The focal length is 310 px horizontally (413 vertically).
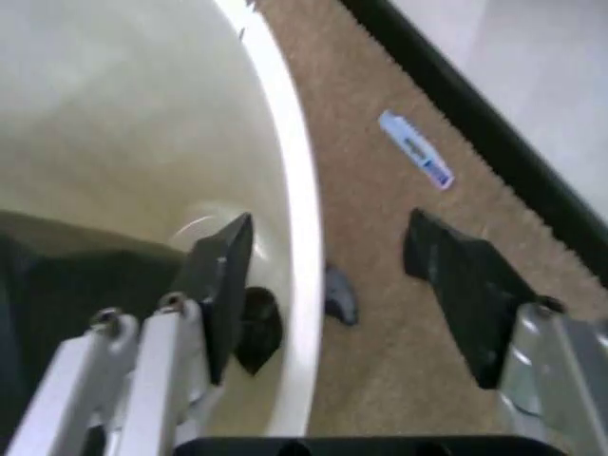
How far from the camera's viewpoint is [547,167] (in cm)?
33.4

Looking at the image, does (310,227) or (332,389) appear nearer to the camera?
(310,227)

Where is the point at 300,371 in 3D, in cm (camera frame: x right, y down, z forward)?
(0.0, 3.2, 9.4)

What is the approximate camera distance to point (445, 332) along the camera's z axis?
0.36 m

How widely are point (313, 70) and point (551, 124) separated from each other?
0.912 feet

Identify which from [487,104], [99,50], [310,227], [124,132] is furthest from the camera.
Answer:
[487,104]

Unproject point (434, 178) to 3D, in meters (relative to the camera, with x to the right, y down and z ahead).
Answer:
(0.171, -0.049, 0.390)

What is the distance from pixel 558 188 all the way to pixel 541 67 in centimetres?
11.1

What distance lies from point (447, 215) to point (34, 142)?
15.69 inches

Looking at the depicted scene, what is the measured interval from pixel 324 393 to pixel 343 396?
22 mm

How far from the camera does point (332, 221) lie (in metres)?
0.39

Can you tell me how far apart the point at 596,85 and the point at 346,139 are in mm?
241

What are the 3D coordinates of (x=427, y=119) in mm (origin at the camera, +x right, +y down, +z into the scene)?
(168, -109, 403)

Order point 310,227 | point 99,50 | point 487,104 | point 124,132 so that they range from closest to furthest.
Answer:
1. point 310,227
2. point 99,50
3. point 124,132
4. point 487,104

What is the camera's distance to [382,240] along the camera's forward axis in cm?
38.1

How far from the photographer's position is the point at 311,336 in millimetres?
95

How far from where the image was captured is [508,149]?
355 millimetres

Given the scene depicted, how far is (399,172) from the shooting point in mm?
395

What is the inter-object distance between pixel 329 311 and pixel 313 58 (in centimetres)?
26.0

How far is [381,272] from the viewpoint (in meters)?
0.37

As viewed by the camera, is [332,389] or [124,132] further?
[332,389]

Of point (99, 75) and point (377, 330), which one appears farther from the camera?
point (377, 330)

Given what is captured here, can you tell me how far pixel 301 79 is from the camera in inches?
16.76
